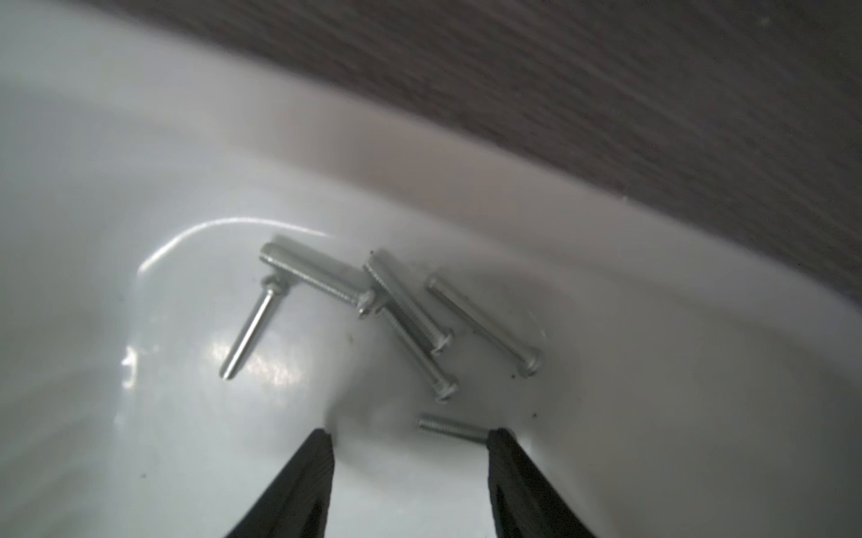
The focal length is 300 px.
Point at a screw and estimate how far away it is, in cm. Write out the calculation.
Position in the image: (528, 355)
Opposite edges: (433, 274), (537, 369)
Span in the image = √((537 − 433)² + (369 − 274)²) = 141 px
Actual span ≈ 4.5 cm
Depth = focal length × actual span / span in the image = 300 × 4.5 / 141 = 9.6 cm
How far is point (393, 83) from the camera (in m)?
0.080
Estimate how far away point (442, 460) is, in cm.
10.4
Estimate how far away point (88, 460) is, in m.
0.091
